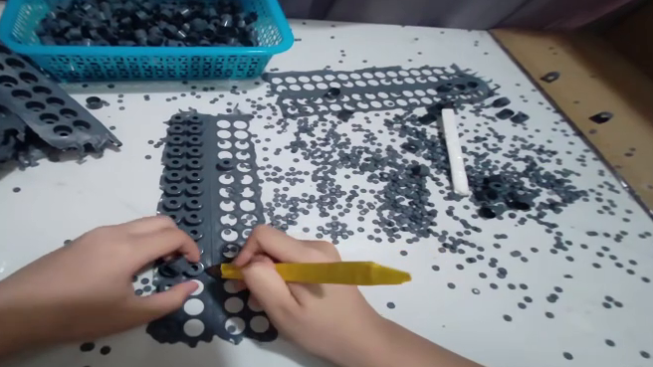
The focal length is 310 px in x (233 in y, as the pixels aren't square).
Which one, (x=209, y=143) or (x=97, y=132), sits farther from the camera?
(x=209, y=143)

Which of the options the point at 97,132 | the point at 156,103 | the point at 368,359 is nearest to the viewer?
the point at 368,359

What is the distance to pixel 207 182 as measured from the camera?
0.871 ft

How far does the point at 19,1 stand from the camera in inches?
9.33

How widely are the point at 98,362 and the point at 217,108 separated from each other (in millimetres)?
310

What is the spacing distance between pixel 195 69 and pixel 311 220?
24.3 centimetres

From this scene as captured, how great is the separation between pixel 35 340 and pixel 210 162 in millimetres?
209

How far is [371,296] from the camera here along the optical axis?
265 mm

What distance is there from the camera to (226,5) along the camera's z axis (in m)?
0.390

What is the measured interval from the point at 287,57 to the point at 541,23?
41.5 cm

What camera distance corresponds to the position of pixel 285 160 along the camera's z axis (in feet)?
1.020

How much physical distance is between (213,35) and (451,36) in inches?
14.91

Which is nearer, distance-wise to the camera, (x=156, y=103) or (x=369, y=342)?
(x=369, y=342)

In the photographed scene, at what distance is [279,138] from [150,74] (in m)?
0.166

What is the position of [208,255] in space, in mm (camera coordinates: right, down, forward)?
(-90, 75, 226)

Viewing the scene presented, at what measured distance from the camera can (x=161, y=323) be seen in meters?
0.191

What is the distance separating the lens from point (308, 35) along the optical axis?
1.471 feet

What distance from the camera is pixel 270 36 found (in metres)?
0.353

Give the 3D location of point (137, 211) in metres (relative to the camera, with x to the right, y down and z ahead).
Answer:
(-0.156, 0.031, 0.229)

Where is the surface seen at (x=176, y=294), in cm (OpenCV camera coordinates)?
(-9.1, 9.3, 17.5)

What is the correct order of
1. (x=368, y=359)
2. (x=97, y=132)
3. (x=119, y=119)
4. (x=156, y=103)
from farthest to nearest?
(x=156, y=103) > (x=119, y=119) > (x=97, y=132) > (x=368, y=359)

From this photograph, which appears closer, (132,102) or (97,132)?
(97,132)

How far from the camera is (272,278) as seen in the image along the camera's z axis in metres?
0.173
